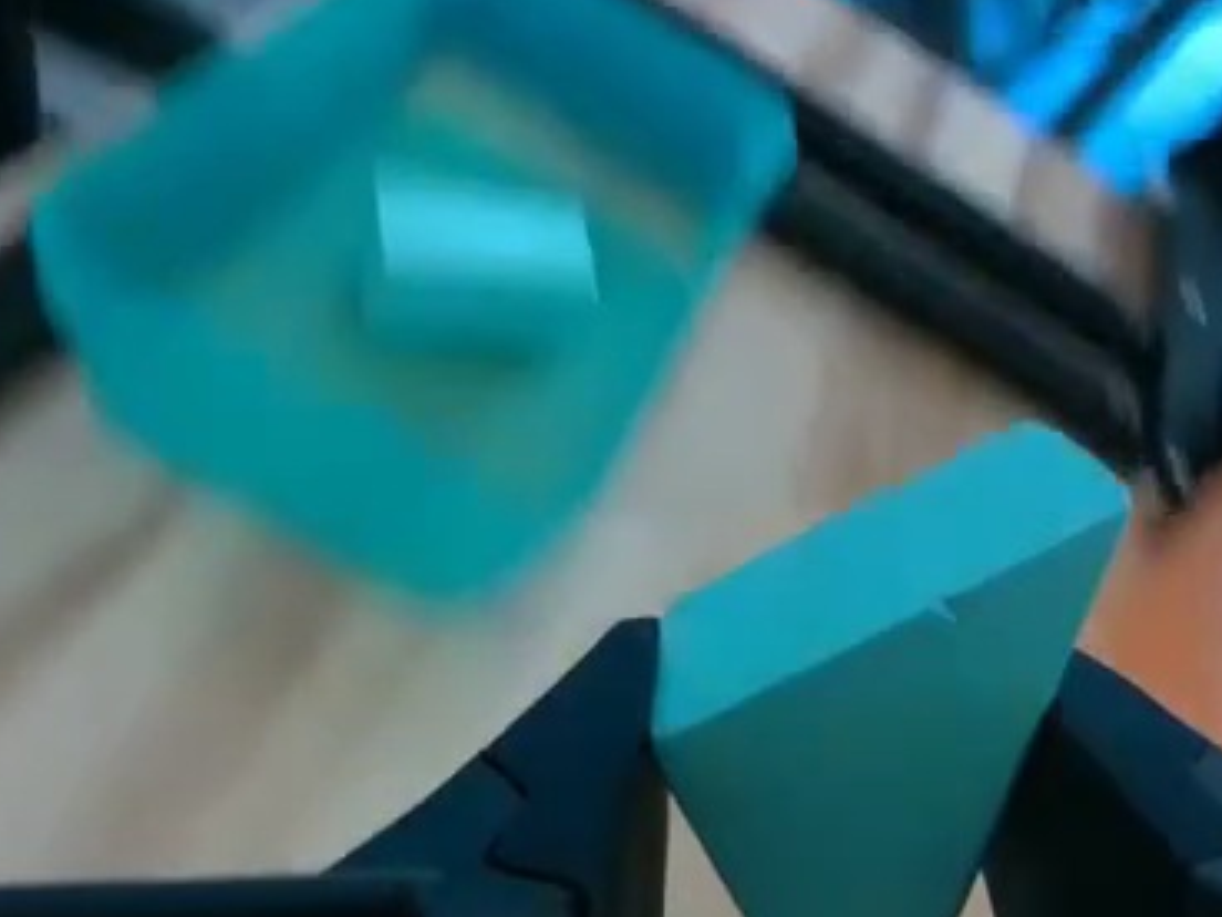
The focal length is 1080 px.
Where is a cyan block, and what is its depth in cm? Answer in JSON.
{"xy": [865, 659], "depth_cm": 7.8}
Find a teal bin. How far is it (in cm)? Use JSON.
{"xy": [479, 68], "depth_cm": 35.8}
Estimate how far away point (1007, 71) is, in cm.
217.5
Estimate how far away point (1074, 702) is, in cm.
8.3
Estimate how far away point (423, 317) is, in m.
0.297
